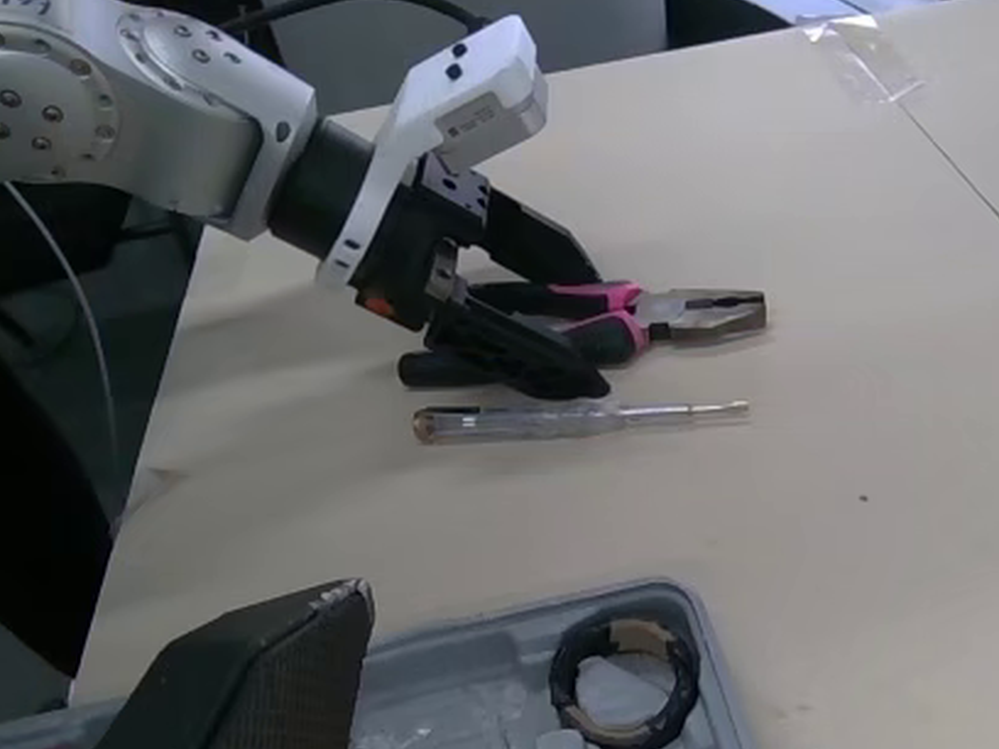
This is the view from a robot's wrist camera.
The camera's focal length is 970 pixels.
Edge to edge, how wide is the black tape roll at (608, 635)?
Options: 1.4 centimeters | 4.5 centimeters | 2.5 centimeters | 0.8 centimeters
4.5 centimeters

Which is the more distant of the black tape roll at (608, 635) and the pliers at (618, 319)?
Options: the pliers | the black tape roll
the pliers

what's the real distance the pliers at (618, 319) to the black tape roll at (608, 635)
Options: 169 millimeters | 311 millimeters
169 millimeters

